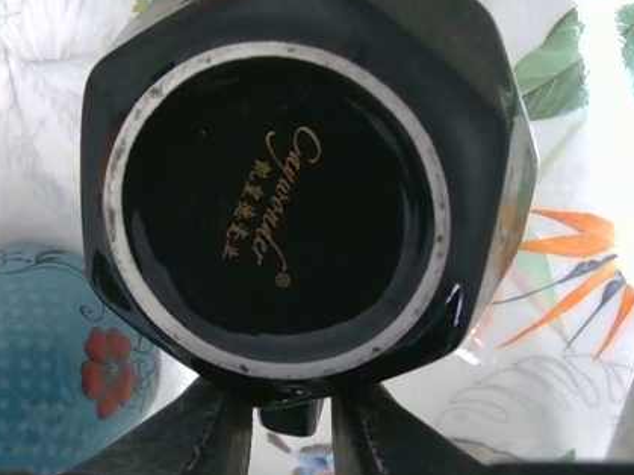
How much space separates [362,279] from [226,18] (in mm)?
43

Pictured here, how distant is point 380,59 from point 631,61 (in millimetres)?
115

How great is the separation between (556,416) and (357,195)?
0.149 meters

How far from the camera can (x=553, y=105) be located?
0.605ft

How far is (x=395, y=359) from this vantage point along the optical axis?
10.4cm

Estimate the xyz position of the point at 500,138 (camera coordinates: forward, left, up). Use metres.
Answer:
(0.096, -0.026, 0.014)

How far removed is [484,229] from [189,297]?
0.048 metres

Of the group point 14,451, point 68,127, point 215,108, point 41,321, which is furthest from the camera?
point 68,127

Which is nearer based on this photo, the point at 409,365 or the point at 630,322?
the point at 409,365

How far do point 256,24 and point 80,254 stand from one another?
14.8 cm

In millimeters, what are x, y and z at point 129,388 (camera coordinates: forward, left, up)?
(204, 60, -48)

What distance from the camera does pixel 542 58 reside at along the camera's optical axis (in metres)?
0.181

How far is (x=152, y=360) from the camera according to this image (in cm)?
22.1

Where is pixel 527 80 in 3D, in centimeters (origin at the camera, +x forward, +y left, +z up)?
(18.3, -5.7, 4.3)

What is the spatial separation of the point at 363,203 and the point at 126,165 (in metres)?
0.037

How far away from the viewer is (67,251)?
21.7 centimetres

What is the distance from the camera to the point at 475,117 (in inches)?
3.73

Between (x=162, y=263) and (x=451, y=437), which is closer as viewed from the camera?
(x=162, y=263)

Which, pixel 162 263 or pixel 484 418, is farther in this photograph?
pixel 484 418

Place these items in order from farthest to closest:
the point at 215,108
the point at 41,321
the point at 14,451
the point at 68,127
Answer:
the point at 68,127 → the point at 41,321 → the point at 14,451 → the point at 215,108

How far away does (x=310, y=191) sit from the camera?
0.334 ft

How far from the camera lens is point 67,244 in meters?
0.218

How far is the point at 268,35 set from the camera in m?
0.094
